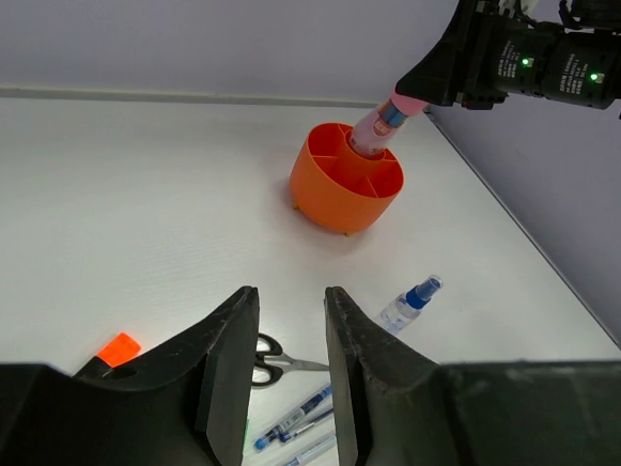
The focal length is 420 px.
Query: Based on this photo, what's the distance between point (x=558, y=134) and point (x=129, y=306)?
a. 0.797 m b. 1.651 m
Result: a
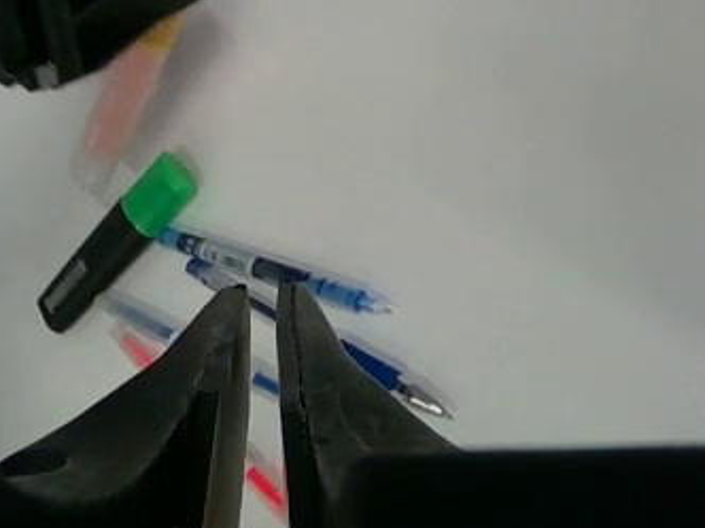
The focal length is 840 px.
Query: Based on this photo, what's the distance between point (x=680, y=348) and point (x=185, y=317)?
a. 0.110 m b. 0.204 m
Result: b
